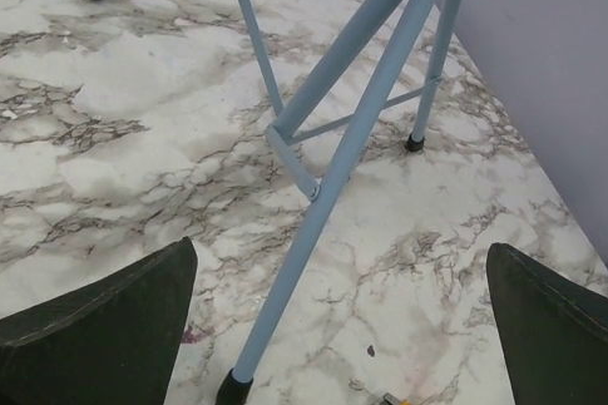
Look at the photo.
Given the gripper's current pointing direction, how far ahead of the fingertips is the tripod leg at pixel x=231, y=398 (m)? 0.017 m along the approach axis.
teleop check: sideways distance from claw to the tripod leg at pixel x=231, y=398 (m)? It comes to 0.076 m left.
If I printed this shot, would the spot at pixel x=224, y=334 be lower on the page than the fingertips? Yes.
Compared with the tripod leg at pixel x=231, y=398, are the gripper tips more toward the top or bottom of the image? The gripper tips are closer to the top edge than the tripod leg at pixel x=231, y=398.
